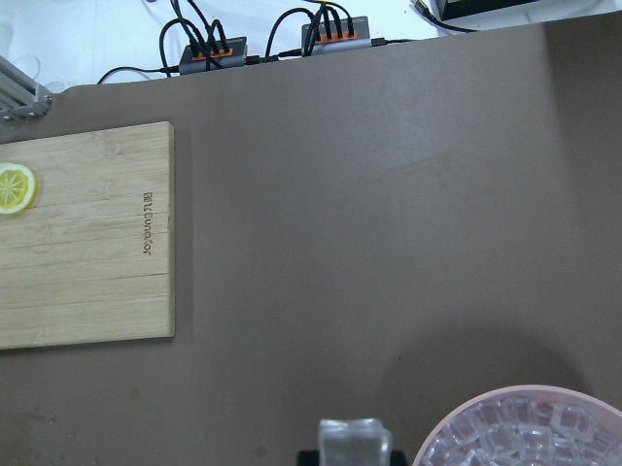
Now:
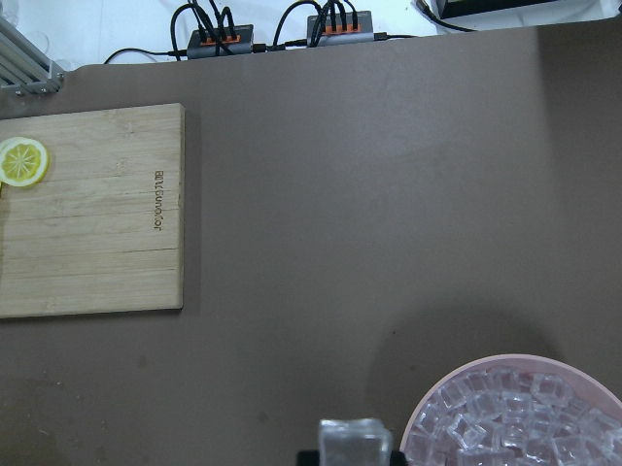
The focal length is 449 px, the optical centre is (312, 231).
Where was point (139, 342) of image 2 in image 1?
[131, 373]
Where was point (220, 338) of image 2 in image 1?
[214, 367]
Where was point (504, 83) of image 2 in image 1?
[510, 85]
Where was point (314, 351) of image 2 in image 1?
[314, 380]
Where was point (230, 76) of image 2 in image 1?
[221, 90]
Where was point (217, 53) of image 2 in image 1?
[207, 68]
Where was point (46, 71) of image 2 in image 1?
[32, 94]
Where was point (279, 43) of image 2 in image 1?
[272, 54]
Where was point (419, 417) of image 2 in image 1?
[427, 454]
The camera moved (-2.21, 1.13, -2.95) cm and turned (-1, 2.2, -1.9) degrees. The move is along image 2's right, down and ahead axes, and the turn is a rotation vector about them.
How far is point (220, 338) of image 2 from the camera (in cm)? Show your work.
Same point in image 1: (214, 367)
Lens distortion: small
Without the rotation = (214, 367) rotated by (1, -2.2, 1.9) degrees = (192, 356)
Disparity in x = 192 - 220 = -28 px
Pixels from centre = 192 - 312 = -120 px
Depth = (focal length × move right - pixels from centre × move ahead) / disparity = (449 × (-2.21) - (-120) × (-2.95)) / (-28) = (-992.29 - 354) / (-28) = -1346.29 / (-28) = 48.1 cm
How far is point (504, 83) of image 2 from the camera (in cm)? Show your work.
Same point in image 1: (510, 85)
Lens distortion: small
Without the rotation = (510, 85) rotated by (1, -2.2, 1.9) degrees = (496, 85)
Disparity in x = 496 - 504 = -8 px, too small to triangulate
Depth by eye ≈ 51.7 cm
